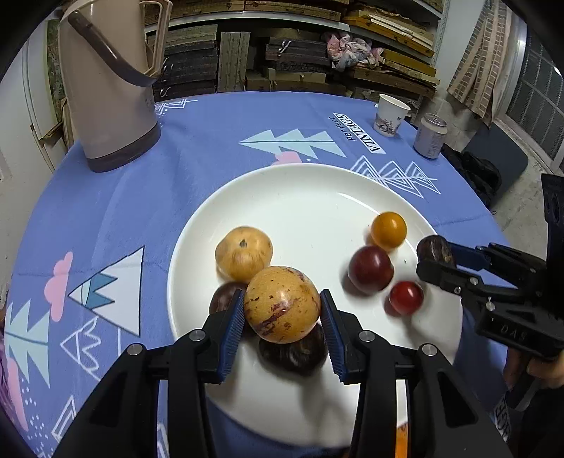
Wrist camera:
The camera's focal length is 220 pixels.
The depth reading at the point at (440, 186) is 315 mm.
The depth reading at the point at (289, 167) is 222 mm.
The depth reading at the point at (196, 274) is 155 mm.
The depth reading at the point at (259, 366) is 135 mm.
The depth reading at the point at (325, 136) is 351 mm.
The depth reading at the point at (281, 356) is 122 mm.
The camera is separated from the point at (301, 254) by 194 mm.
